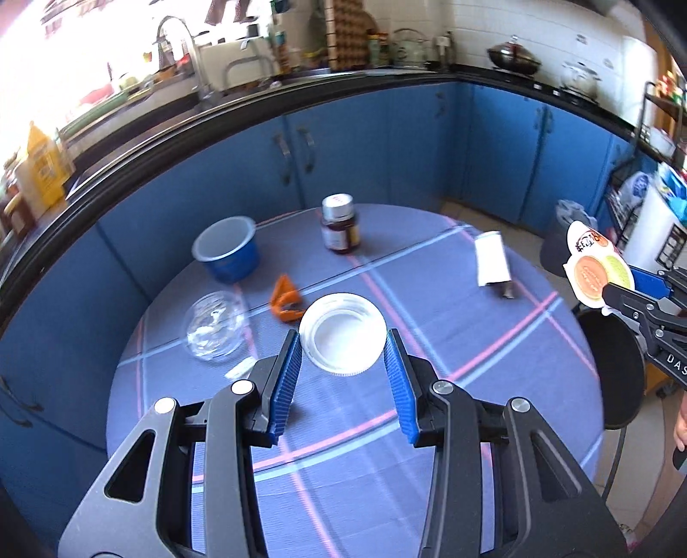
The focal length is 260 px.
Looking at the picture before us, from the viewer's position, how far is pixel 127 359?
25.0 centimetres

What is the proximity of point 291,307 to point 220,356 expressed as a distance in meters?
0.098

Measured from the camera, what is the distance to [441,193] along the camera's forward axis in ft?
4.285

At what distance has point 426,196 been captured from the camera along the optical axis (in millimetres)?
1127

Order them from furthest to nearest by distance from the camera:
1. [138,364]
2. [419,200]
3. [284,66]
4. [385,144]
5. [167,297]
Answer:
[419,200]
[284,66]
[385,144]
[167,297]
[138,364]

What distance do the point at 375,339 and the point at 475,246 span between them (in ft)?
0.898

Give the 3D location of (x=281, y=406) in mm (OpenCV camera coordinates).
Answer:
(-20, 42, 76)

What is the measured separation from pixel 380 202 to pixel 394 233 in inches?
20.27

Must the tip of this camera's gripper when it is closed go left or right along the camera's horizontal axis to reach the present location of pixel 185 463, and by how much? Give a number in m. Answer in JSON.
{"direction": "left", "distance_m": 0.045}

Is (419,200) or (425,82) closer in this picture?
(425,82)

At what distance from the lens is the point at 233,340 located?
26.5 centimetres

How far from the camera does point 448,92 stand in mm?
915

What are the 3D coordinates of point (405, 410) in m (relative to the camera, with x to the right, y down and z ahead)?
(0.020, 0.043, 0.075)

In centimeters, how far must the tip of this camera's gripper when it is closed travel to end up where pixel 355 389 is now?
11.2

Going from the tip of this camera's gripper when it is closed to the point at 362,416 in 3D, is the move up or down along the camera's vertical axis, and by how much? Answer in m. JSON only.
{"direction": "down", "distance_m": 0.085}

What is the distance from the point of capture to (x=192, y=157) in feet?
1.077

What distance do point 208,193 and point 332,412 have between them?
0.372 meters

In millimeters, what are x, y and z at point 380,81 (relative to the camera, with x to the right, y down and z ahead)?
(105, -537, 584)

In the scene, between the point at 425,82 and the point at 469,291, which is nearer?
the point at 469,291

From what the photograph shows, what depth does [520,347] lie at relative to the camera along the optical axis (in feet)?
0.732

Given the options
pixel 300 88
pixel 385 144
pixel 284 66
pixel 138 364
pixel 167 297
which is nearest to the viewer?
pixel 138 364

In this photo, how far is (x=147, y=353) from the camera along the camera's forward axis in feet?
0.844

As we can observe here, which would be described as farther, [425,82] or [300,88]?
[425,82]

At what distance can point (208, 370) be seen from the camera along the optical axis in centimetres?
24.2

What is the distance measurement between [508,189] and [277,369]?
1.485 meters

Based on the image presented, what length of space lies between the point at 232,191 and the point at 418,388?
44.3 centimetres

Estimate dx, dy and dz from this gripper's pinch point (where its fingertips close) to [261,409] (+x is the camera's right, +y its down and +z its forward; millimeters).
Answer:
(-24, 6, -60)
